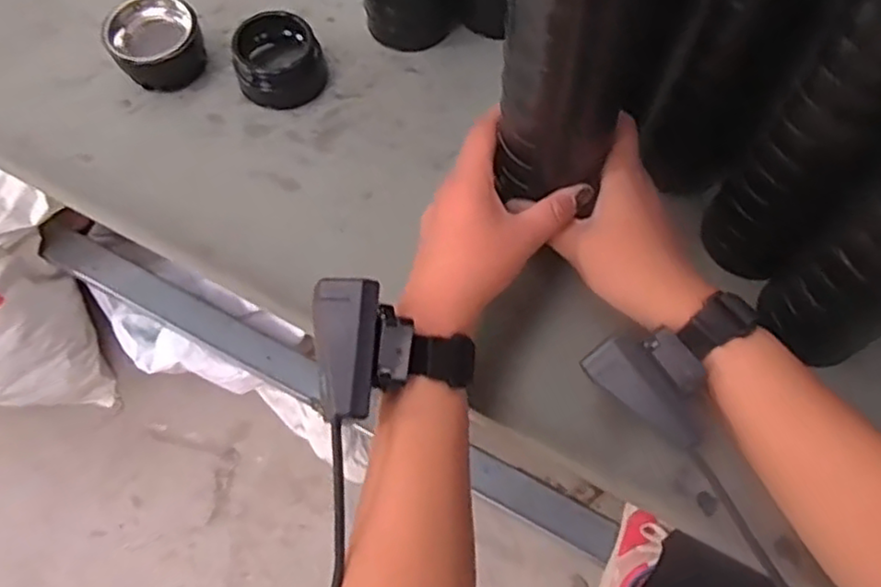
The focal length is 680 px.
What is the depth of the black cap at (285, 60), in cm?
48.2
